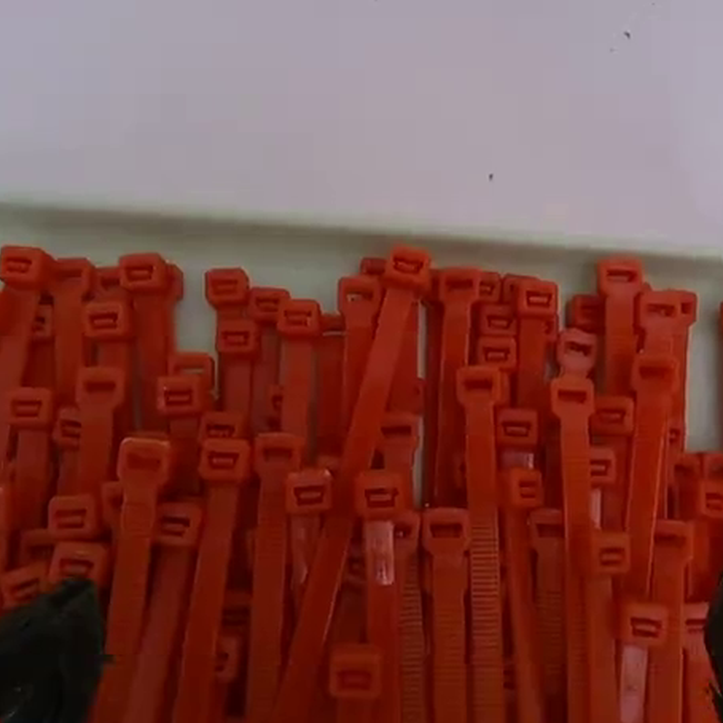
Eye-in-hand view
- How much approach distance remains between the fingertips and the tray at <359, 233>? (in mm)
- 75 millimeters
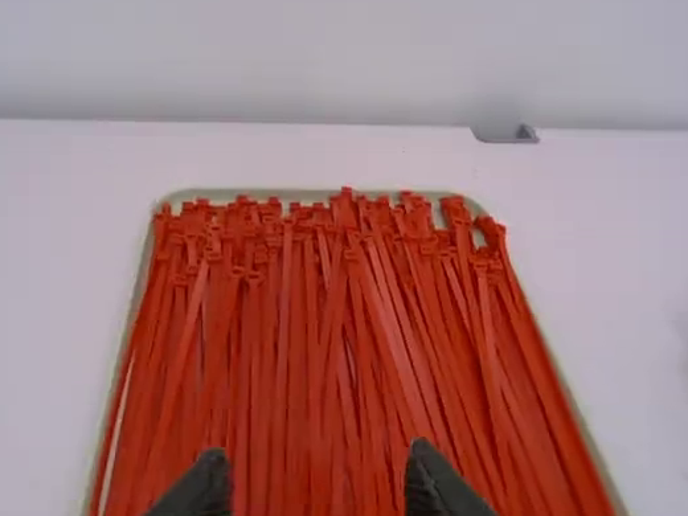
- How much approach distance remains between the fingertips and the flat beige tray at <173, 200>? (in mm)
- 325 millimeters
